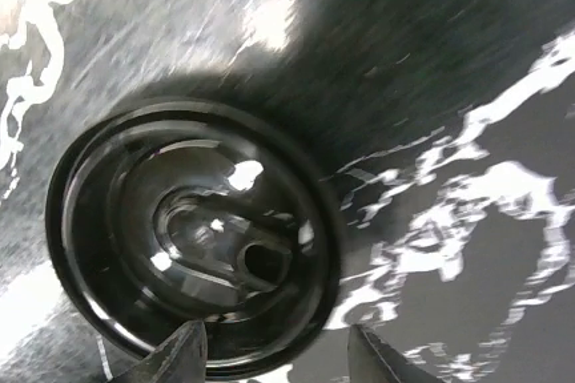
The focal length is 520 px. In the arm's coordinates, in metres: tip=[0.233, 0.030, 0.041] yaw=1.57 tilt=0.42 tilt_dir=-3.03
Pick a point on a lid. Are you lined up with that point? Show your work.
Lid: at (191, 240)
Where the gripper would land: (280, 284)
Error right in the picture ≈ -0.029 m
Error up in the picture ≈ 0.015 m
Picture right, in the arm's axes = (cos(yaw), sin(yaw)) = (cos(1.57), sin(1.57)) = (0.001, 1.000)
Picture up, in the arm's axes = (-sin(yaw), cos(yaw)) = (-1.000, 0.001)
Move = error right × picture right + error up × picture up = -0.029 × (0.001, 1.000) + 0.015 × (-1.000, 0.001) = (-0.015, -0.029) m
New position = tip + move = (0.233, 0.030) + (-0.015, -0.029) = (0.218, 0.001) m
Distance to move = √((-0.015)² + (-0.029)²) = 0.033 m
Lined up (within 0.02 m)? 0.033 ≥ 0.02, so no
